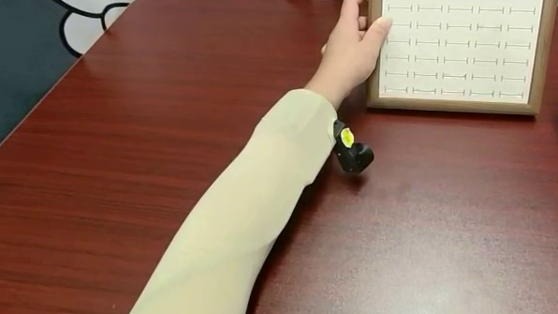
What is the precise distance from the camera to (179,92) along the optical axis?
23.28 inches

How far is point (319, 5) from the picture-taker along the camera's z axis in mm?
674

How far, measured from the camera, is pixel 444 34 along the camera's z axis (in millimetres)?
433

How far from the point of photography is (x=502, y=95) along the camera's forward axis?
44.8 centimetres

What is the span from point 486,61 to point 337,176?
8.37 inches

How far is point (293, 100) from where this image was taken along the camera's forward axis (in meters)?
0.401

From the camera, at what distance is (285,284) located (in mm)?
413

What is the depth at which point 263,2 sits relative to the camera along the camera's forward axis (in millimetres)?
697

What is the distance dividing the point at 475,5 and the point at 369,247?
290 mm

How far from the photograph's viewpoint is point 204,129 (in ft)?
1.773

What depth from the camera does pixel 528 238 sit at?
385mm

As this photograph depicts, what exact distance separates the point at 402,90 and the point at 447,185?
5.01 inches

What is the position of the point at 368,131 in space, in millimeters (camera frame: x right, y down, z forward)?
(102, -32, 496)

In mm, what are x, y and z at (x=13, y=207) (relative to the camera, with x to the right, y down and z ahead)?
(-265, 52, 522)

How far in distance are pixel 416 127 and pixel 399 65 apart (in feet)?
0.270

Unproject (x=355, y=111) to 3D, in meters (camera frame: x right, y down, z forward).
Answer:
(0.091, -0.059, 0.519)
